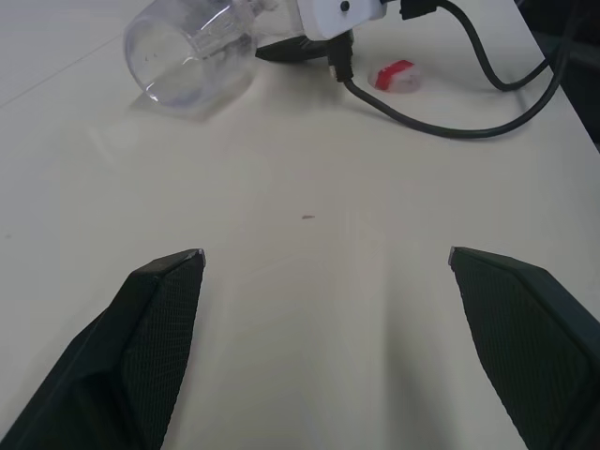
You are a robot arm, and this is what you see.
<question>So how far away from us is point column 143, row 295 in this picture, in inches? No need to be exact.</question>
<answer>It's 3 inches away.</answer>
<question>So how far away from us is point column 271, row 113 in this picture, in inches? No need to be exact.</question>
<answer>It's 10 inches away.</answer>
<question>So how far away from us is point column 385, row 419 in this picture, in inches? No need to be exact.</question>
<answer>It's 5 inches away.</answer>
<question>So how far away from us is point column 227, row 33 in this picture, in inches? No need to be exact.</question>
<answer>It's 10 inches away.</answer>
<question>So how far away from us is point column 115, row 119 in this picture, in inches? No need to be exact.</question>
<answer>It's 10 inches away.</answer>
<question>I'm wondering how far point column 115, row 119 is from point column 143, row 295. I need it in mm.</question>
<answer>Roughly 213 millimeters in a straight line.</answer>
